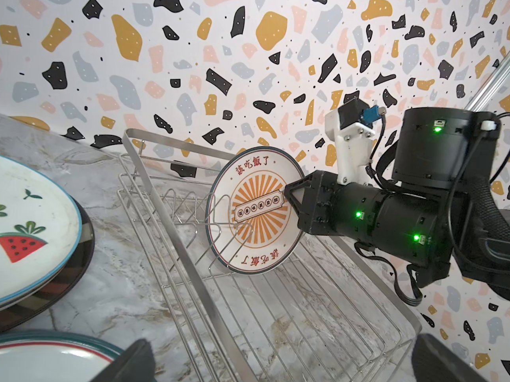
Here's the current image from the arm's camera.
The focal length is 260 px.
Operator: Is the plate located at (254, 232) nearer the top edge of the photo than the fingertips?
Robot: Yes
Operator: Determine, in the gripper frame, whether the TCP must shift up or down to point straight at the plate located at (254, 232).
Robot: Down
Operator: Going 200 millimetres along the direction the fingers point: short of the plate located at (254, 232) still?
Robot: Yes
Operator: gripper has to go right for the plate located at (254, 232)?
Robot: No
